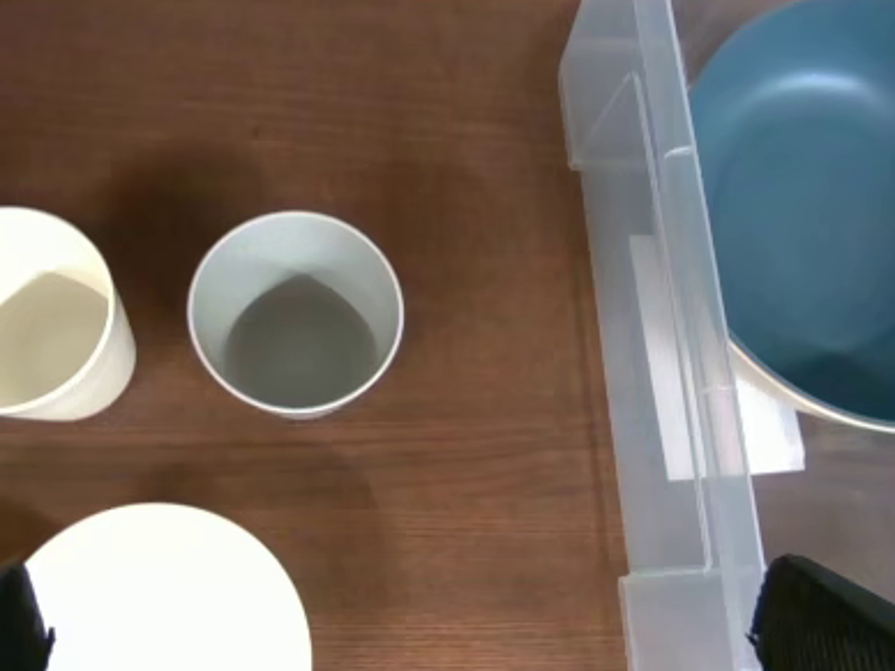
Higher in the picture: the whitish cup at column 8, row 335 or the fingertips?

The whitish cup at column 8, row 335

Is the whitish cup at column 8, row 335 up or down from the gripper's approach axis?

Down

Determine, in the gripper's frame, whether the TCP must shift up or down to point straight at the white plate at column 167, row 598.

Down

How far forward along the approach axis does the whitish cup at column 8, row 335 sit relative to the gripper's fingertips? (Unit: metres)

Approx. 0.222 metres

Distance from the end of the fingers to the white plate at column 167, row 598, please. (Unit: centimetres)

Approx. 24.8 centimetres

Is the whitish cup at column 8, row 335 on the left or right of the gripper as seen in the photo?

Left

